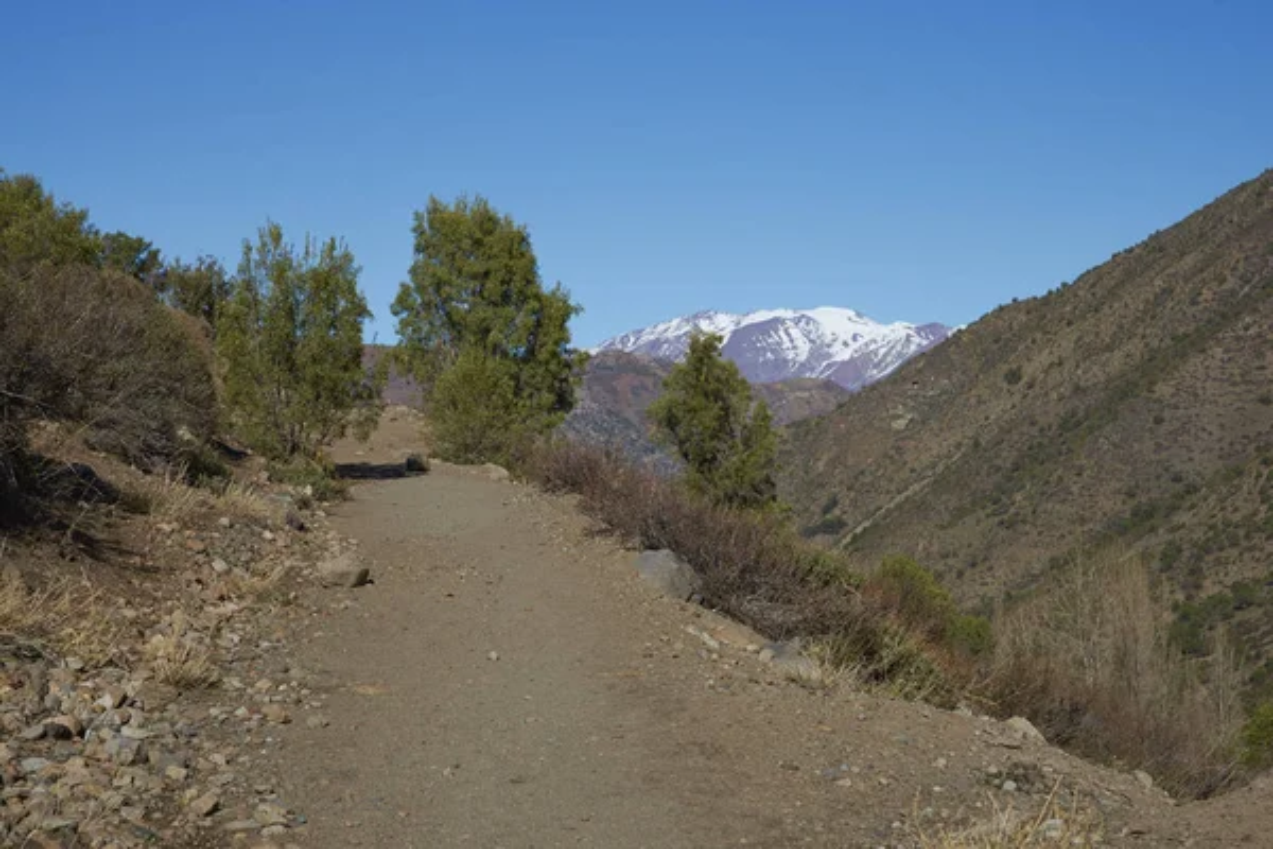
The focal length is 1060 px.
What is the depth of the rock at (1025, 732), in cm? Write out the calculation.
Opposite edges: (1010, 717), (1046, 745)
True size ≈ 39.1 cm
Size in the image = √((1046 - 1010)² + (745 - 717)²) = 46 px
Depth = focal length × true size / size in the image = 1060 × 39.1 / 46 = 901.0 cm
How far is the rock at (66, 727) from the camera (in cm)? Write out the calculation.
Opposite edges: (45, 727), (83, 727)
True size ≈ 20.0 cm
Size in the image = 83 - 45 = 38 px
Depth = focal length × true size / size in the image = 1060 × 20.0 / 38 = 557.9 cm
